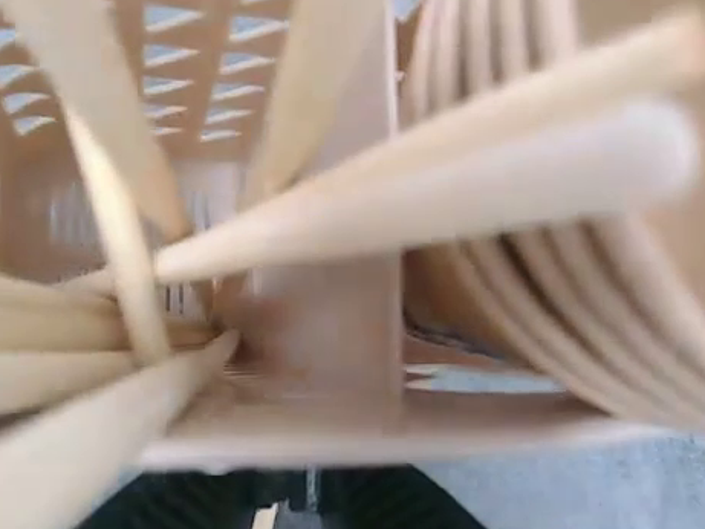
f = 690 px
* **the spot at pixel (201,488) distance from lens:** 10 cm
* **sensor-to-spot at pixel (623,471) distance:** 24 cm
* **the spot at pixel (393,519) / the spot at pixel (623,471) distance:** 18 cm
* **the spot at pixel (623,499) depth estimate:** 24 cm
